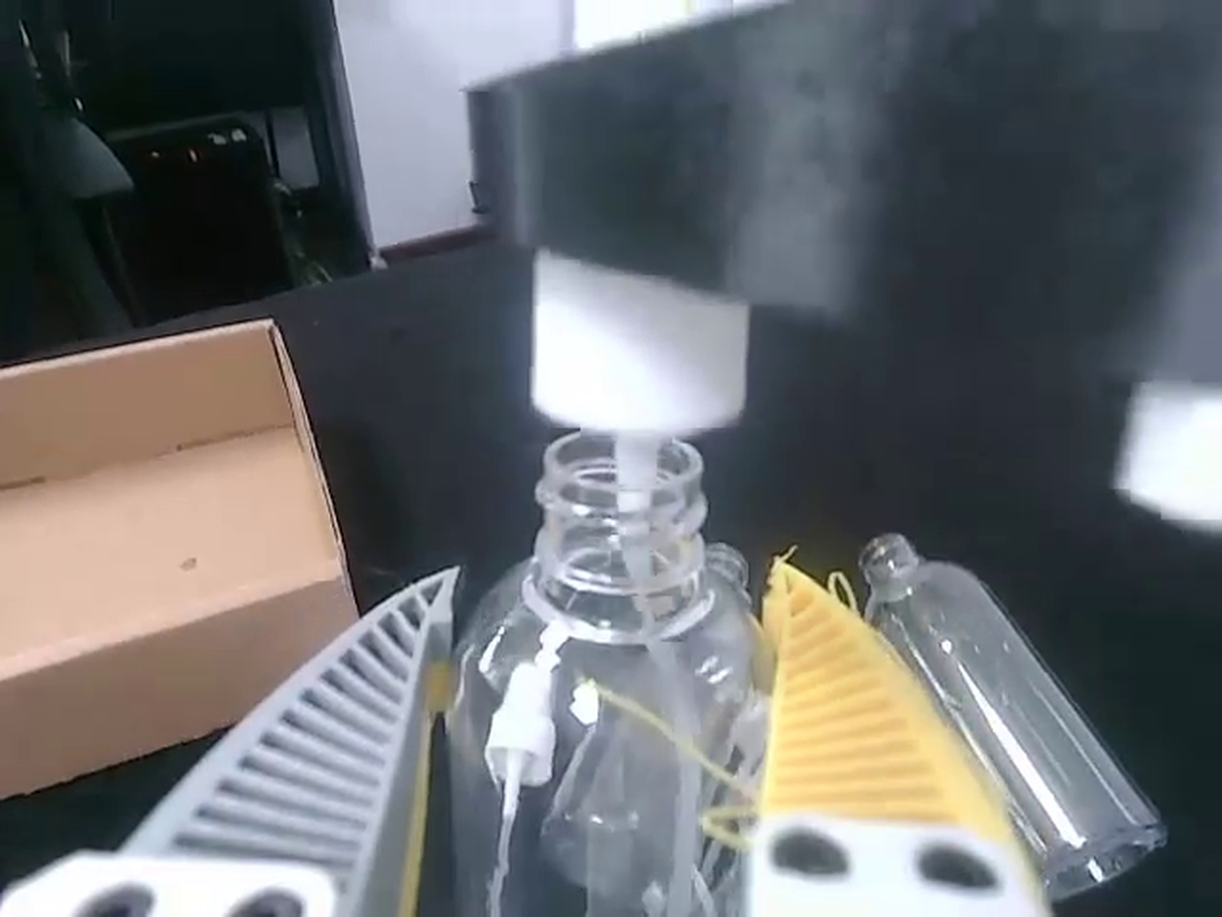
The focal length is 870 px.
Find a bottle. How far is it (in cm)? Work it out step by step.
Location: (617, 631)
Edge pixels: (457, 671), (750, 684)
Size in pixels = √((750 - 457)² + (684 - 671)²) = 293 px
Real size ≈ 3.8 cm
Depth = focal length × real size / size in pixels = 870 × 3.8 / 293 = 11.3 cm
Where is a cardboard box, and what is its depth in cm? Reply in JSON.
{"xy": [172, 554], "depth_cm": 35.3}
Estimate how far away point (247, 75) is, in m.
1.587
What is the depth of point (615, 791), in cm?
10.3
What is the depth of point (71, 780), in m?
0.287
